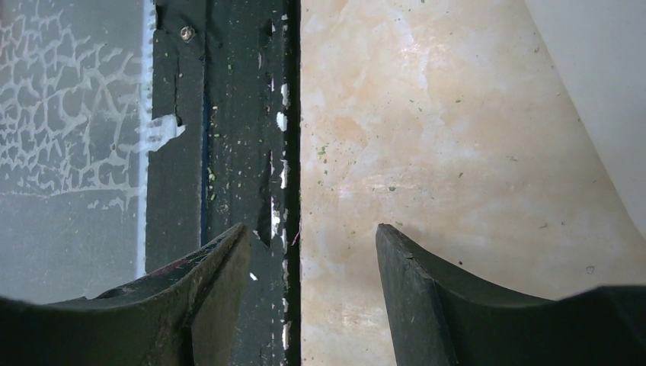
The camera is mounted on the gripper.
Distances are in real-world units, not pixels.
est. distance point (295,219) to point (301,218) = 5 mm
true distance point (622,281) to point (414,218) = 82 mm
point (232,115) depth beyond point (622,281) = 85 mm
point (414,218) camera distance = 161 mm
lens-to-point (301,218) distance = 188 mm
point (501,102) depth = 147 mm
